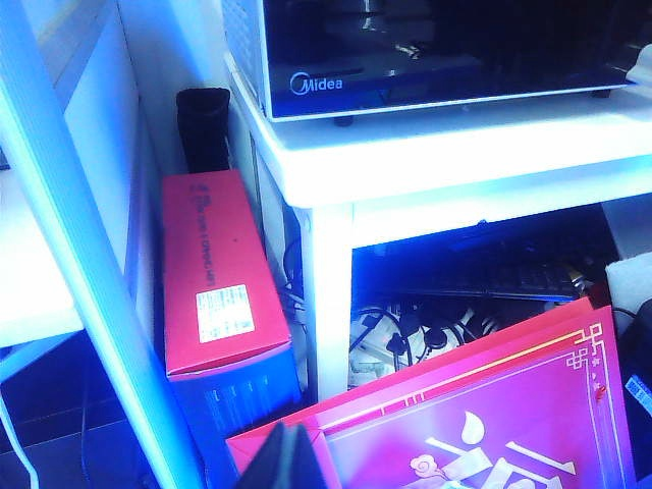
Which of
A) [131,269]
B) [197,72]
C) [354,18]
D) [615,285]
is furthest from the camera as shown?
[197,72]

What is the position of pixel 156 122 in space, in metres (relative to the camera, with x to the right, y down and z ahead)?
(-0.349, -0.241, 0.909)

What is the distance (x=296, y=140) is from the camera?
412 mm

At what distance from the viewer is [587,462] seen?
0.52 m

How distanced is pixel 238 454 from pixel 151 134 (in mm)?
682

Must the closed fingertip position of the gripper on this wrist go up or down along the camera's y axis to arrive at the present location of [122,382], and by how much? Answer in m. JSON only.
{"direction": "down", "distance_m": 0.064}

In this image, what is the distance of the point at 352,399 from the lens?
17.22 inches

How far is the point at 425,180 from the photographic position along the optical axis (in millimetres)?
391

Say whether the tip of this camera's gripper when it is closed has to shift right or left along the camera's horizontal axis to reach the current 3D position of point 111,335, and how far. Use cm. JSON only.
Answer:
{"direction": "left", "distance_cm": 14.8}

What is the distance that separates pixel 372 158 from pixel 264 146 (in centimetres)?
11.2

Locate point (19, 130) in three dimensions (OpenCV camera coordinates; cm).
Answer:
(-16.6, -6.1, 24.5)

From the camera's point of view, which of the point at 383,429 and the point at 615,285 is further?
the point at 615,285

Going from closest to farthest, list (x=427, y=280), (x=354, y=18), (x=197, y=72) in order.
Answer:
(x=354, y=18)
(x=427, y=280)
(x=197, y=72)

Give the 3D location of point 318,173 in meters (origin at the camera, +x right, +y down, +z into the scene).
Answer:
(-0.013, -0.057, 0.367)

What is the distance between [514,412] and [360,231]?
25.1cm

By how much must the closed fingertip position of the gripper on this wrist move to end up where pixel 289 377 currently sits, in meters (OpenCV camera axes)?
(-0.033, 0.088, 0.346)

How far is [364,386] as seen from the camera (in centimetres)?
44.5

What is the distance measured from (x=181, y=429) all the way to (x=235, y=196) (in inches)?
12.52

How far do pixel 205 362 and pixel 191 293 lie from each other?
9.5 cm

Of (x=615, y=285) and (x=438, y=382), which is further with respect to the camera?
(x=615, y=285)

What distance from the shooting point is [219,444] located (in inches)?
17.94

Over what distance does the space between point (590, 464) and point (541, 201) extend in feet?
1.02

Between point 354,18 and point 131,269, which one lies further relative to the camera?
point 131,269

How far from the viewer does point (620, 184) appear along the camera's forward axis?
1.568 feet

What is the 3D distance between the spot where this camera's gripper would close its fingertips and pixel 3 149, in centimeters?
24.4

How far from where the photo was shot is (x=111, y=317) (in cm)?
32.8

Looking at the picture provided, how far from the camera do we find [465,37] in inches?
15.66
